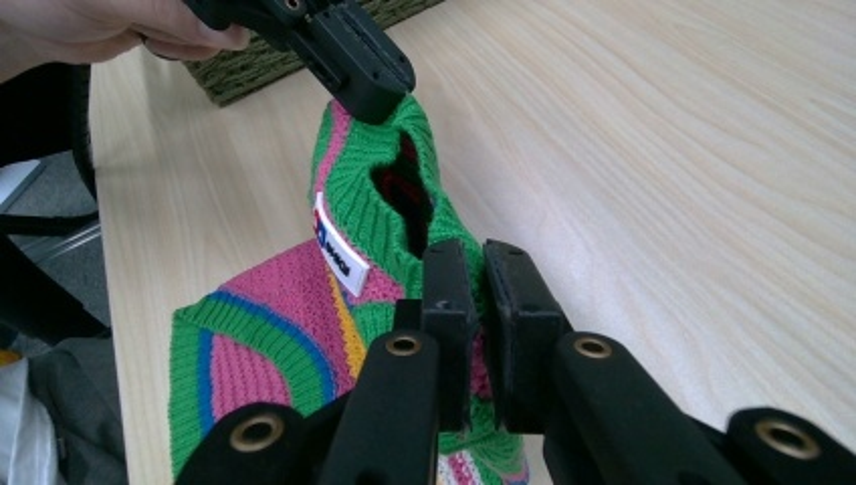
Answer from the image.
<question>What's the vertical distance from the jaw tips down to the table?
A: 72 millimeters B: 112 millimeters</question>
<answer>B</answer>
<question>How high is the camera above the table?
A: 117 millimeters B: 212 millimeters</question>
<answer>B</answer>
